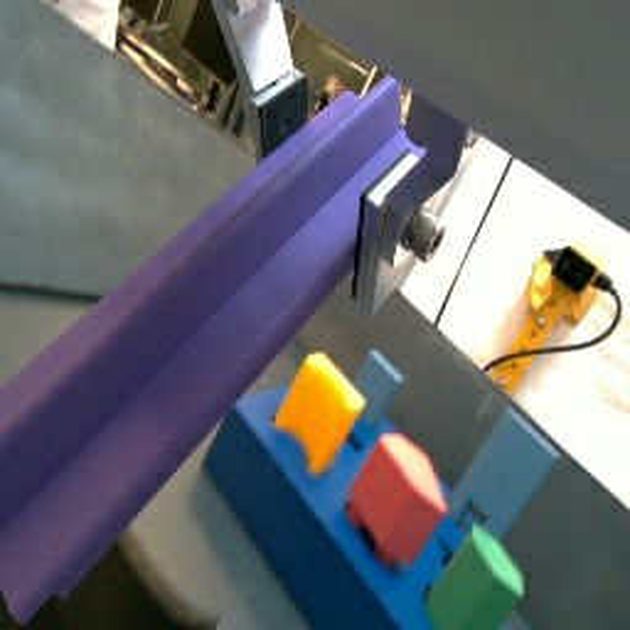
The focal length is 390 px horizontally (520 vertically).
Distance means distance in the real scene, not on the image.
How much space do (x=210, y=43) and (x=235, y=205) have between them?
379.8 centimetres

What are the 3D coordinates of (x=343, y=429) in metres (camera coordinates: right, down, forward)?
(0.026, 0.064, 0.285)

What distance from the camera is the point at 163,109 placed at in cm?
46.5

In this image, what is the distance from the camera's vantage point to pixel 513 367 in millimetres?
532

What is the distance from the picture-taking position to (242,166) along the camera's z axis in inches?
23.41

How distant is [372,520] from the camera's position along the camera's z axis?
0.864 feet

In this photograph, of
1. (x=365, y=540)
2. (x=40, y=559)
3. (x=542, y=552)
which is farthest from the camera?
(x=542, y=552)

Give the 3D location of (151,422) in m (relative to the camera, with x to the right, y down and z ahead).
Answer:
(-0.040, 0.021, 0.098)

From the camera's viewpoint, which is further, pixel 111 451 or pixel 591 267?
pixel 591 267

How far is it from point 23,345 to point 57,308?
0.176ft

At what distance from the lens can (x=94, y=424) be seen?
0.313ft

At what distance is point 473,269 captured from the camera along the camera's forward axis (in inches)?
23.48

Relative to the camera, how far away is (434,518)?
0.825 feet

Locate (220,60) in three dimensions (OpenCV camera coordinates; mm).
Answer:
(-762, -1661, 3315)

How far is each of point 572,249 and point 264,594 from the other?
0.466 m

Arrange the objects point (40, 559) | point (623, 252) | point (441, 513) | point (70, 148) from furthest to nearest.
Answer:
point (623, 252)
point (70, 148)
point (441, 513)
point (40, 559)

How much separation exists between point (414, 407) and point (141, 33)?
4027 millimetres

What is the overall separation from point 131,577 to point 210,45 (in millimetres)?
3799

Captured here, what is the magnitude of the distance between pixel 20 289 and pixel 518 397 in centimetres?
59.0

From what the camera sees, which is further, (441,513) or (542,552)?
(542,552)

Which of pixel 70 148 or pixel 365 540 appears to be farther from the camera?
pixel 70 148

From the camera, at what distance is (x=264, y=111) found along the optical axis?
0.413 ft

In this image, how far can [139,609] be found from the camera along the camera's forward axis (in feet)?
0.480
